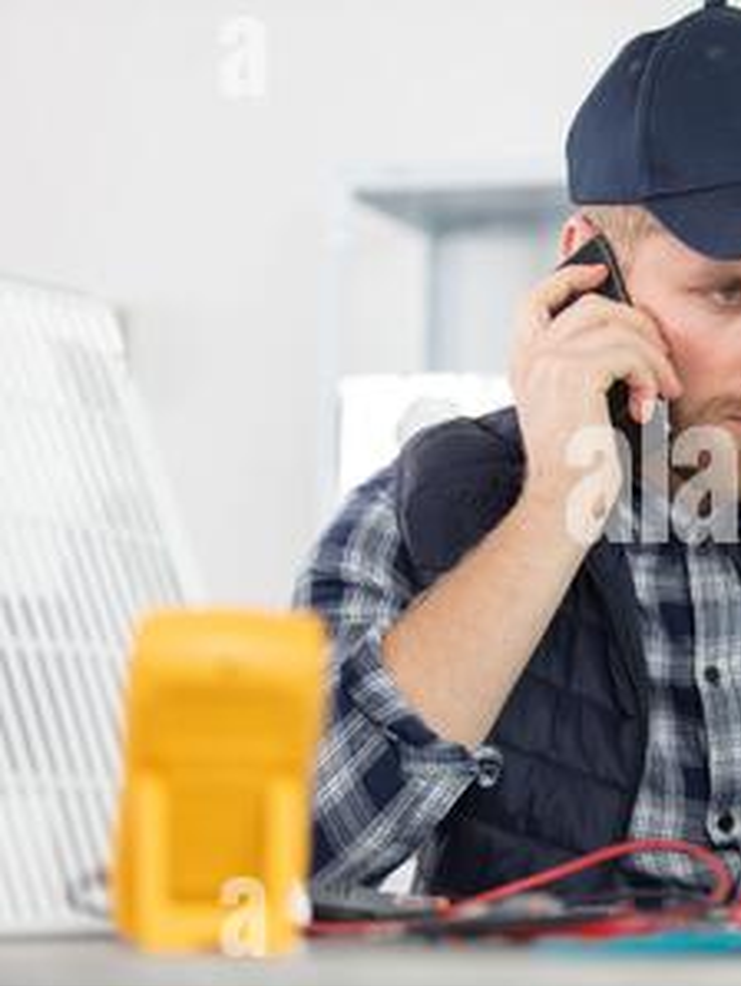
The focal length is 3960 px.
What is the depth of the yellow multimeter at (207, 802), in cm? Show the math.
Opposite edges: (231, 606), (203, 953)
Actual size ≈ 18.1 cm
Size in pixels = √((231 - 203)² + (953 - 606)²) = 348 px
Depth = focal length × actual size / size in pixels = 3960 × 18.1 / 348 = 206.0 cm
